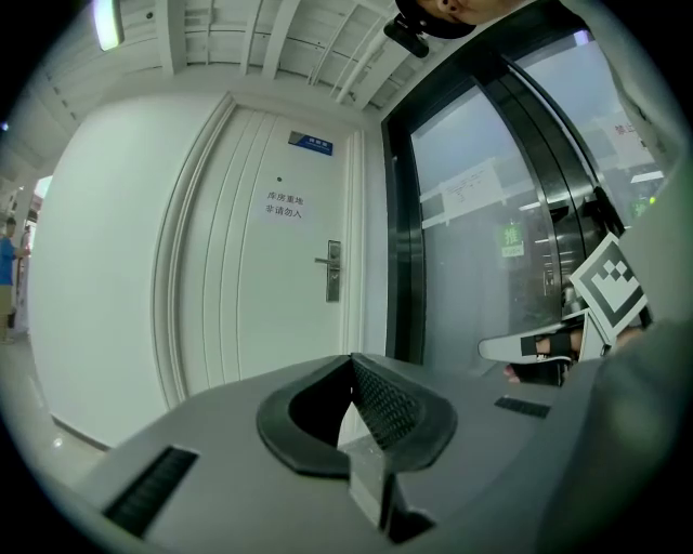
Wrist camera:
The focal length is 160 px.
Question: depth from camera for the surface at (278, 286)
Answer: About 74.3cm

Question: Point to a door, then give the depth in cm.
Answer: (261, 281), 71.0cm

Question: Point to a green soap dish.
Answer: No green soap dish visible

